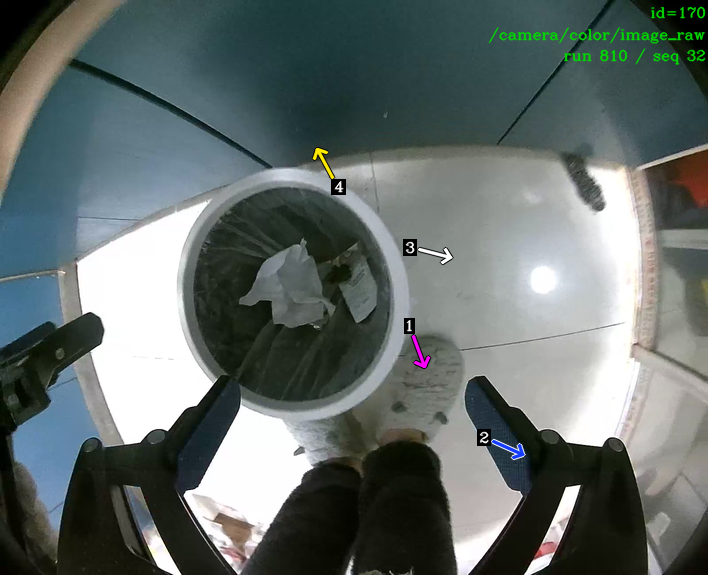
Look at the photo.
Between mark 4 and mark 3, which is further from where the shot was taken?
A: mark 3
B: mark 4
A

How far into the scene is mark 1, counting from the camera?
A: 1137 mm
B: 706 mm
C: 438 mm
C

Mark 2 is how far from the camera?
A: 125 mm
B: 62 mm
B

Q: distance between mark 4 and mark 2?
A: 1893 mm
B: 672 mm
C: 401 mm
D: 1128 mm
C

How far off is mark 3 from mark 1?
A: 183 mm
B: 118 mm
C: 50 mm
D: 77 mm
A

